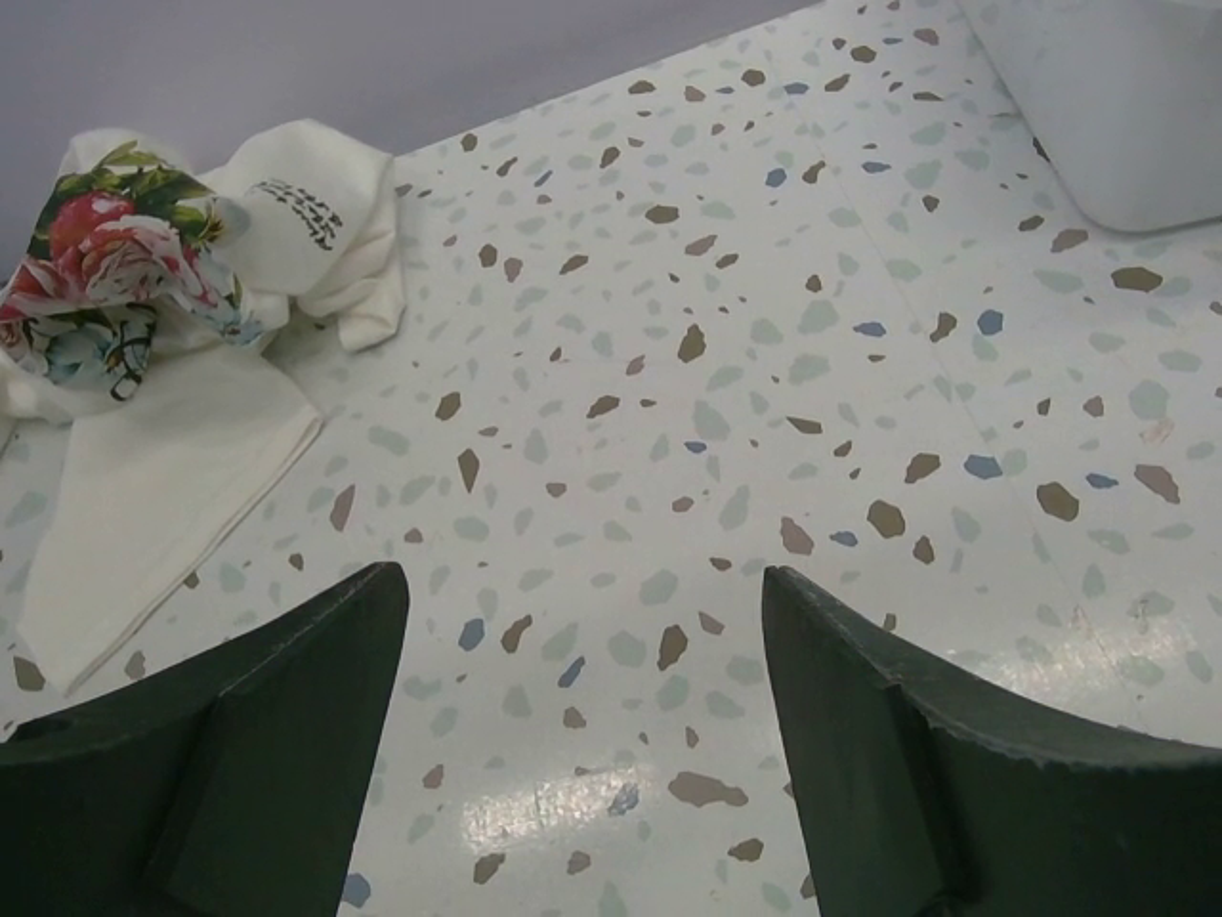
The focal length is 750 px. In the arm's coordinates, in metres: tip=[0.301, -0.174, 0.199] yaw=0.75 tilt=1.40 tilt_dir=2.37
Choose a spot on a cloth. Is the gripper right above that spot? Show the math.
Cloth: at (149, 291)
Going straight down, the gripper lands at: (712, 754)
Gap right in the picture ≈ -0.261 m
Gap up in the picture ≈ 0.217 m
Picture right, in the arm's axes = (cos(yaw), sin(yaw)) = (cos(0.75), sin(0.75)) = (0.732, 0.682)
Picture up, in the arm's axes = (-sin(yaw), cos(yaw)) = (-0.682, 0.732)
Move = gap right × picture right + gap up × picture up = -0.261 × (0.732, 0.682) + 0.217 × (-0.682, 0.732) = (-0.339, -0.019) m
Target = tip + move = (0.301, -0.174) + (-0.339, -0.019) = (-0.038, -0.193) m
Length of the move = √((-0.339)² + (-0.019)²) = 0.340 m
Lined up (within 0.02 m)? 0.340 ≥ 0.02, so no
